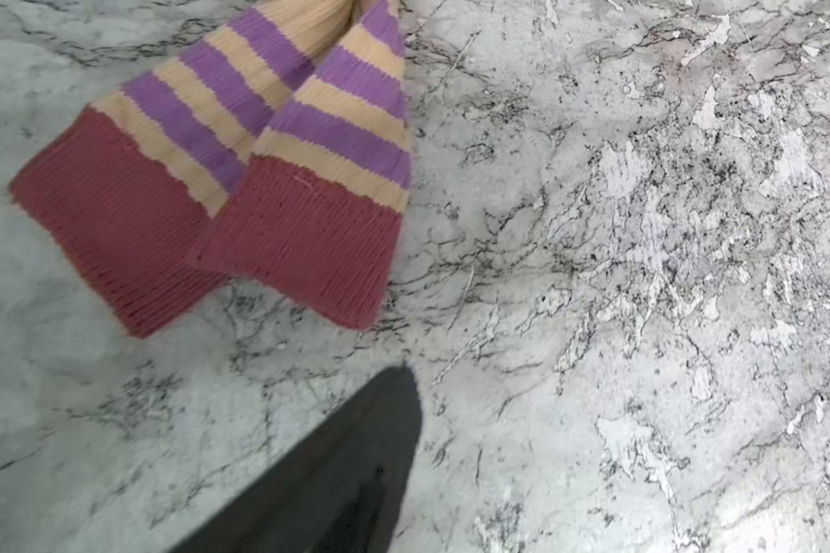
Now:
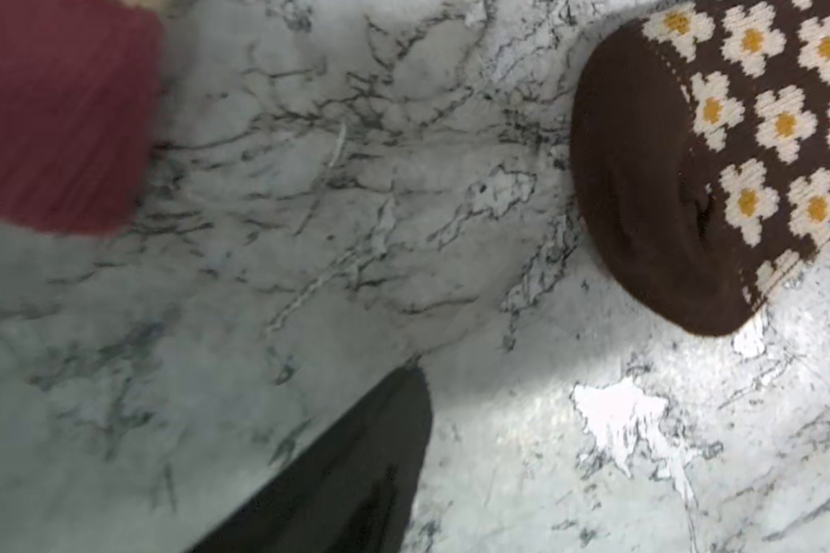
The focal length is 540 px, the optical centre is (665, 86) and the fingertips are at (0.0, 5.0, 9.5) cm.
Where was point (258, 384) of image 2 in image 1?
[428, 415]
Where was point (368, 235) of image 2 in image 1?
[484, 328]
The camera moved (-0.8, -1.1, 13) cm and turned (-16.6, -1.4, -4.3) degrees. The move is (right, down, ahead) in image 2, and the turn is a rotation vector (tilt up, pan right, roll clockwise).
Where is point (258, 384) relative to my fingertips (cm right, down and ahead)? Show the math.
Same point in image 1: (428, 415)
Lens distortion: small
Without the rotation = (428, 415) rotated by (16.6, 1.4, 4.3) degrees = (454, 211)
Shift in x = 454 - 258 = 196 px
Pixels from centre = 454 - 665 = -211 px
Depth = (focal length · move right - pixels from centre · move ahead) / shift = (540 · (-0.8) - (-211) · 13) / 196 = (-432 - (-2743)) / 196 = 2311 / 196 = 11.8 cm
Right of the camera ≈ -9.0 cm
Down from the camera ≈ 6.1 cm
Offset = (right, down, depth) - fingertips = (-9.0, 6.1, 11.8) - (0.0, 5.0, 9.5) = (-9.0, 1.1, 2.3) cm
Between the fingers? no
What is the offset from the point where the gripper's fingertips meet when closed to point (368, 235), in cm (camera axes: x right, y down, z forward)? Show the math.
Same point in image 1: (484, 328)
Lens distortion: small
Without the rotation = (484, 328) rotated by (16.6, 1.4, 4.3) degrees = (501, 144)
Shift in x = 501 - 368 = 133 px
Pixels from centre = 501 - 665 = -164 px
Depth = (focal length · move right - pixels from centre · move ahead) / shift = (540 · (-0.8) - (-164) · 13) / 133 = (-432 - (-2132)) / 133 = 1700 / 133 = 12.8 cm
Right of the camera ≈ -7.1 cm
Down from the camera ≈ 3.3 cm
Offset = (right, down, depth) - fingertips = (-7.1, 3.3, 12.8) - (0.0, 5.0, 9.5) = (-7.1, -1.7, 3.3) cm
Between the fingers? no
